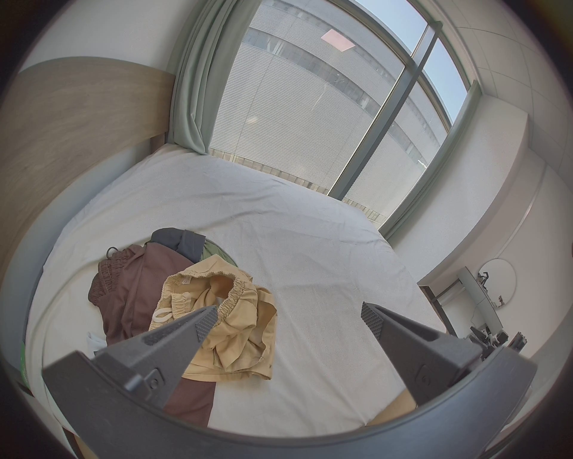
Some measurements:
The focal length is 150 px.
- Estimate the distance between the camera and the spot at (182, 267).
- 318 millimeters
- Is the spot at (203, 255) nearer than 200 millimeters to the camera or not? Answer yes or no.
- no
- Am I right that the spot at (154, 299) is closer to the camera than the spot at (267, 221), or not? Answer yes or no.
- yes
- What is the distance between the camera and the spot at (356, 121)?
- 1169 millimeters
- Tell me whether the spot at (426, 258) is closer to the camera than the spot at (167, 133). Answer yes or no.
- no
